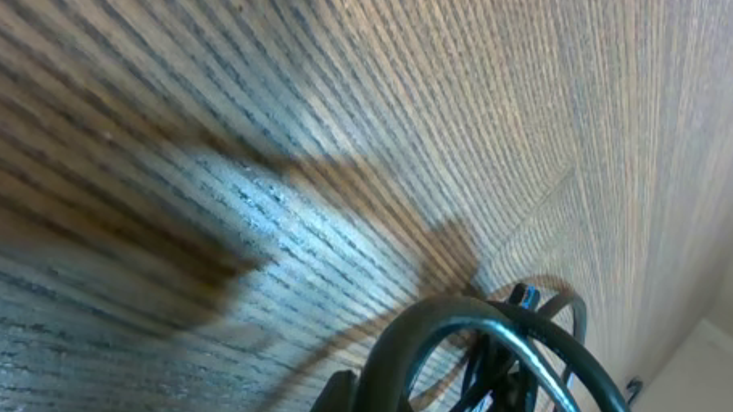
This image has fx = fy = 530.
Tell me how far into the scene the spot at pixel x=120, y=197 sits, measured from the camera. 7.0cm.
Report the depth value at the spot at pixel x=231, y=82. 7.3cm.
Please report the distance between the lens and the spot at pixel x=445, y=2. 9.3cm.
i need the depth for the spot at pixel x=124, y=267 7.6cm.
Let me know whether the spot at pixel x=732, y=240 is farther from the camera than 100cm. No.
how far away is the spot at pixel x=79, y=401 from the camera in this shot 8.3cm.
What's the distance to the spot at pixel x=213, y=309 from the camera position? 9.2cm.
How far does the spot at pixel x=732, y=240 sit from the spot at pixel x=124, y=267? 66.5cm.
